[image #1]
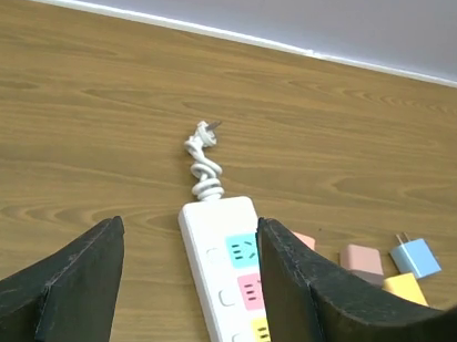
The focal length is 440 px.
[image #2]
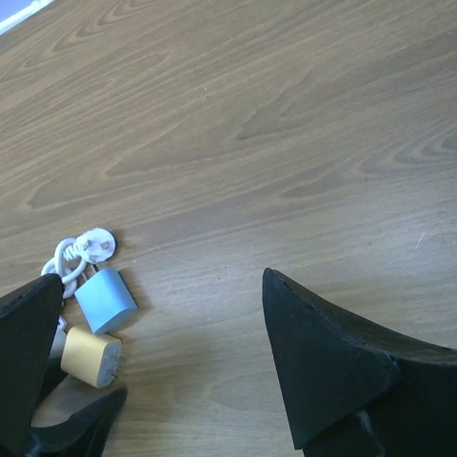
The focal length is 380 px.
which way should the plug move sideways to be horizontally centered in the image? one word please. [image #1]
Left
